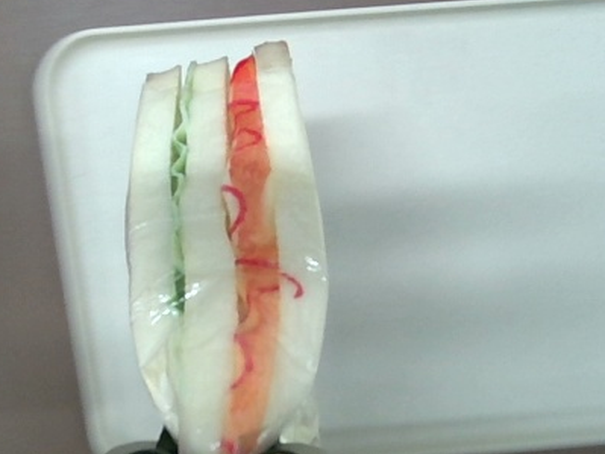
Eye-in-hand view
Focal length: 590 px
(1) How much greater is the camera distance to pixel 520,12 than to pixel 159,173?
Solution: 165 millimeters.
(2) depth of pixel 246,431
Solution: 129 millimeters.
(3) need distance pixel 246,431 to pixel 520,12
Solution: 284 millimeters.
(4) So is pixel 375,173 further from the camera than 200 millimeters, would you say?
Solution: Yes.
